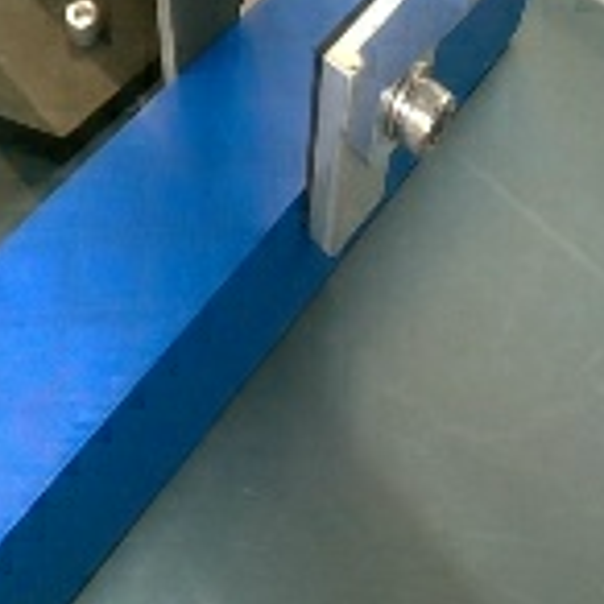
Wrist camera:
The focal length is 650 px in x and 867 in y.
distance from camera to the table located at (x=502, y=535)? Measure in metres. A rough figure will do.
0.15 m.
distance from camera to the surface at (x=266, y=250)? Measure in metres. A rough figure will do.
0.13 m.
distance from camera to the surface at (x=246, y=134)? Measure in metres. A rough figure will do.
0.13 m.
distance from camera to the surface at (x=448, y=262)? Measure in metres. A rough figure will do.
0.17 m.
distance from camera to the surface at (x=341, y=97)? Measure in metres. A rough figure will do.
0.11 m.
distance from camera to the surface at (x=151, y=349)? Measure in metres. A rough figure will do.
0.11 m.
